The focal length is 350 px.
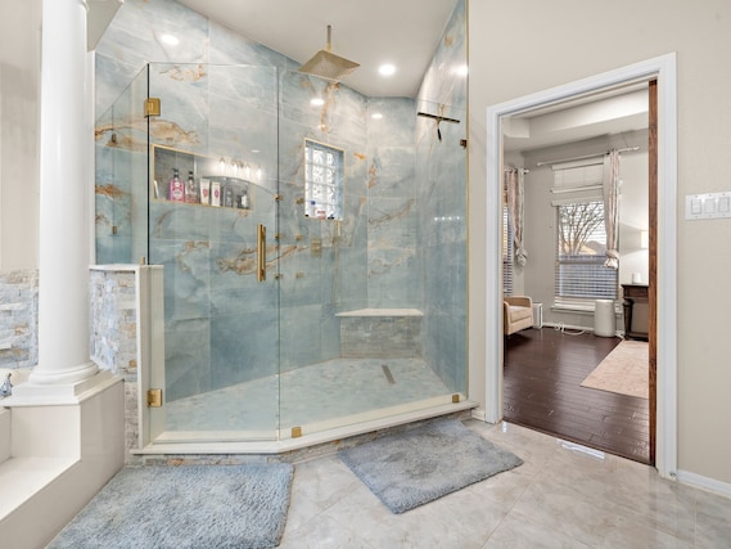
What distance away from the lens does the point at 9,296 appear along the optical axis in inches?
76.5

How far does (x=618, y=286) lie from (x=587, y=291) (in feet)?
1.30

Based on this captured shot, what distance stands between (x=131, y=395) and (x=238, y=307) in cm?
96

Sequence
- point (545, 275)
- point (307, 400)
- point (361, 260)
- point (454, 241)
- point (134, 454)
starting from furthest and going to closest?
1. point (545, 275)
2. point (361, 260)
3. point (454, 241)
4. point (307, 400)
5. point (134, 454)

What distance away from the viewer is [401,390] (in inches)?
103

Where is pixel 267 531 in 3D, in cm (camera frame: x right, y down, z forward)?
(-37, 98, 131)

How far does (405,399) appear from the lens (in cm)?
244

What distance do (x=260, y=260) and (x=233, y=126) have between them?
108 centimetres

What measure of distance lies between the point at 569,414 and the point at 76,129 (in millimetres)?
3325

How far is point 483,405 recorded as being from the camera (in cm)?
239

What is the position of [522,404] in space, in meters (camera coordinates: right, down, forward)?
(1.16, 0.96, 2.64)

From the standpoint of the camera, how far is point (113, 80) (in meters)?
2.22

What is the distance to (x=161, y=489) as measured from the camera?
1.55 m

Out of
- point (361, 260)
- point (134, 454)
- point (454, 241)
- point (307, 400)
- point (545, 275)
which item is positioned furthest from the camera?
point (545, 275)

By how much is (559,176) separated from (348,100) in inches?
161

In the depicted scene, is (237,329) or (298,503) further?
(237,329)

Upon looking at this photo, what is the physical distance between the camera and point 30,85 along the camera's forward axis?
1990 millimetres

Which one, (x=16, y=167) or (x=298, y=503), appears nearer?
(x=298, y=503)

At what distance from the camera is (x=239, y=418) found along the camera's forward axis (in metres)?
2.04

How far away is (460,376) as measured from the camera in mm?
2537

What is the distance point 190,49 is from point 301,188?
4.37ft

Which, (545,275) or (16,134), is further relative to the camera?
(545,275)

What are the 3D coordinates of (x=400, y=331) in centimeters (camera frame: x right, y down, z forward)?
(33, 55, 341)
